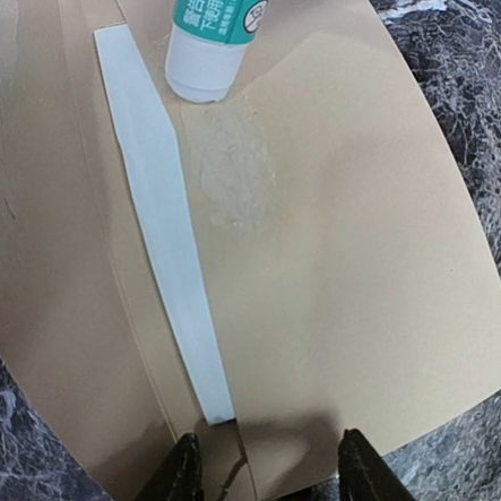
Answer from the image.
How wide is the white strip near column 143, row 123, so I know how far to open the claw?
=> 1.4 cm
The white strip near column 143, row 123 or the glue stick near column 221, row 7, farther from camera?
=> The white strip
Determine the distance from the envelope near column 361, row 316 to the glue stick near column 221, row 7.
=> 8.7 cm
